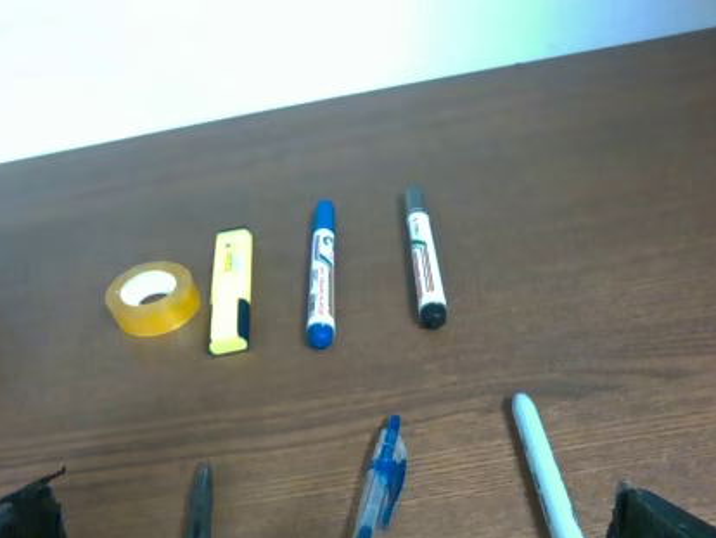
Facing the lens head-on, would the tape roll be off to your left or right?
right
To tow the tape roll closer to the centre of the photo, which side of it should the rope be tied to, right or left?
right
